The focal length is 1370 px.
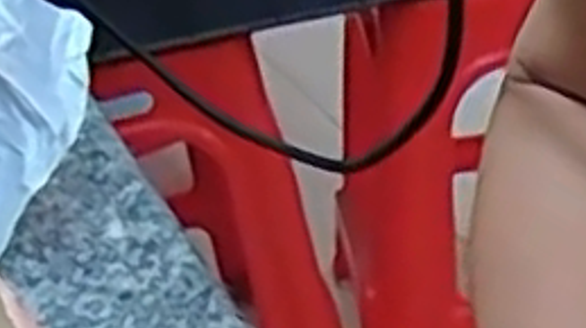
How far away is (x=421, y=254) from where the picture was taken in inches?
57.57

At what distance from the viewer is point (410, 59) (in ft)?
4.476

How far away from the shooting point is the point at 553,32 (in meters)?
0.398

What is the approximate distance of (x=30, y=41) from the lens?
1.616ft

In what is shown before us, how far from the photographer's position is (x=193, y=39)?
4.046ft

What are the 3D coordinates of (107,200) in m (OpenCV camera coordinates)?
(-0.067, 0.013, 0.494)

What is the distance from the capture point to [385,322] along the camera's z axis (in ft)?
4.877

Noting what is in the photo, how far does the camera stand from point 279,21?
1.322 m

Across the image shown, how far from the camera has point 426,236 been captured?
145.9cm

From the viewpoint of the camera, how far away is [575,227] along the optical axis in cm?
34.9

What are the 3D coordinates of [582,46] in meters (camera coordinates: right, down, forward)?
(0.083, -0.034, 0.387)

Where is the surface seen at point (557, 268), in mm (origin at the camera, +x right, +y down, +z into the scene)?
(67, 26, 345)
